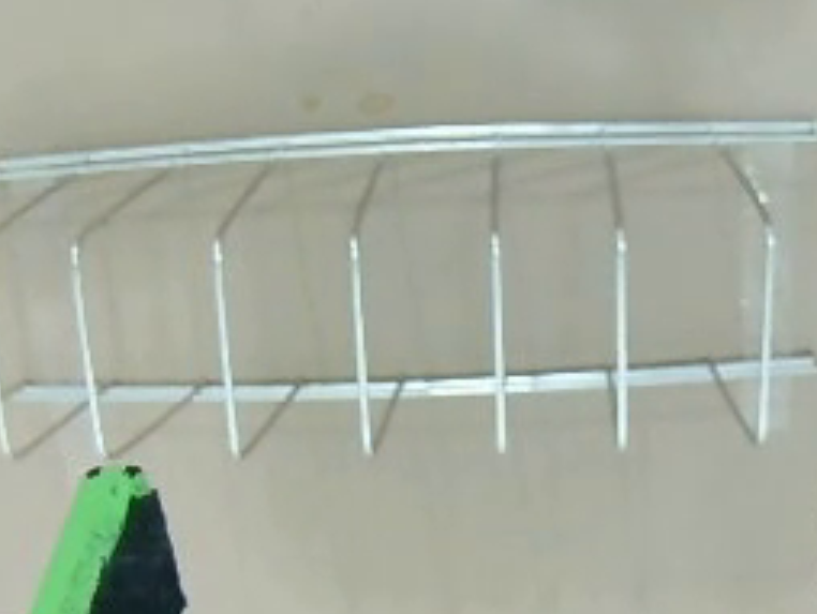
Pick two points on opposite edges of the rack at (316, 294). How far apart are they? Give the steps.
Actual size ≈ 11.5 cm
Opposite edges: (378, 133), (385, 445)
Size in pixels = √((385 − 378)² + (445 − 133)²) = 312 px
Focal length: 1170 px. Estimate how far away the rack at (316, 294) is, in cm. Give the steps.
Distance from the camera = focal length × actual size / size in pixels = 1170 × 11.5 / 312 = 43.1 cm
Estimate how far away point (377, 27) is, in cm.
39.2
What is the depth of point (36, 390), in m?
0.421
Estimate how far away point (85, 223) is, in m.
0.407
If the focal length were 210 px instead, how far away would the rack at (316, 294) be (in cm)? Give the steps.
Distance from the camera = focal length × actual size / size in pixels = 210 × 11.5 / 312 = 7.7 cm
